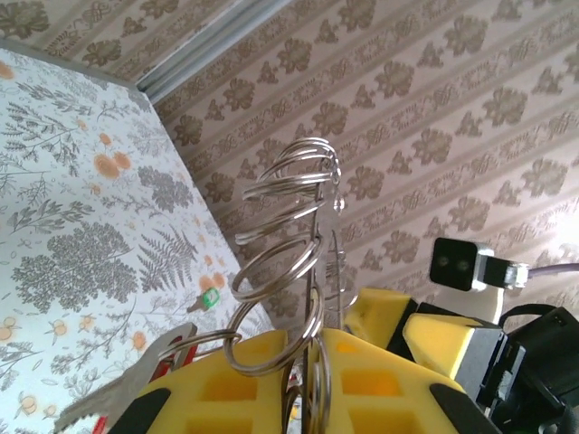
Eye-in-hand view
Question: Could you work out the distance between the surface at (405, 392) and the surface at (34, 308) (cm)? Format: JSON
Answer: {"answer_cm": 37.4}

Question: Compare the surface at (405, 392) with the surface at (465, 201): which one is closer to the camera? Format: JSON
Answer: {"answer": "surface at (405, 392)"}

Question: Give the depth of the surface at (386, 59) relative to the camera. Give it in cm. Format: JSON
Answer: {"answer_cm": 64.4}

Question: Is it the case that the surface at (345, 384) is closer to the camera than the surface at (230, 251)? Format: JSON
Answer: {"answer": true}

